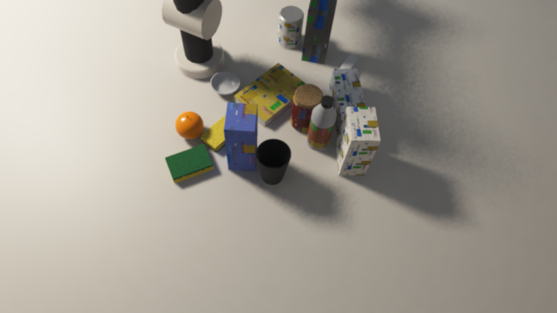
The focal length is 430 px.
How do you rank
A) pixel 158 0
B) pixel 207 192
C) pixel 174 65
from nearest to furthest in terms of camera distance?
1. pixel 207 192
2. pixel 174 65
3. pixel 158 0

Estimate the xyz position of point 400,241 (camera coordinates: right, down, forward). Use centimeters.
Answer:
(29.4, 20.5, 103.2)

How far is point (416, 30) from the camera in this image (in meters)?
1.40

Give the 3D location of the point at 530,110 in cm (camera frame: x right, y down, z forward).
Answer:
(74.2, -13.6, 125.4)

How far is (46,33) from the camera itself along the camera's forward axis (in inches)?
51.80

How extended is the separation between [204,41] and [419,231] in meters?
0.76

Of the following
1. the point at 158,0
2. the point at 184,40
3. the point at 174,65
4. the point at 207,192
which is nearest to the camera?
the point at 207,192

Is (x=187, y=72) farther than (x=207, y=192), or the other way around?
(x=187, y=72)

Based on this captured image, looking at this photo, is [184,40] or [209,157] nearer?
[209,157]

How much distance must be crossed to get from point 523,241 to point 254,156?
693 millimetres

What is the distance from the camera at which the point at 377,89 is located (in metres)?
1.27

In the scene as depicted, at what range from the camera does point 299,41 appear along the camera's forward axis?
4.349ft

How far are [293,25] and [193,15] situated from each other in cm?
31.3

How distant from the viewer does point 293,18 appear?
4.079 feet

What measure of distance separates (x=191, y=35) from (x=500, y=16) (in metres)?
1.05

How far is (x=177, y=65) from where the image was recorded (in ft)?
4.12

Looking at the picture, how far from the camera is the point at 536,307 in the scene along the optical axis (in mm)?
968

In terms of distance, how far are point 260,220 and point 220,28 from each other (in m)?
0.67

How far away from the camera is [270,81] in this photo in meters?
1.23

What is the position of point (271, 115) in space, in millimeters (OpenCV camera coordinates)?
(-20, -111, 1166)

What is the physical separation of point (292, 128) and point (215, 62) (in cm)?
30.5

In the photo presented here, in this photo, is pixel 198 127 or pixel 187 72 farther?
pixel 187 72

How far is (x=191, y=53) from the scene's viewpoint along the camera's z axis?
1207 millimetres
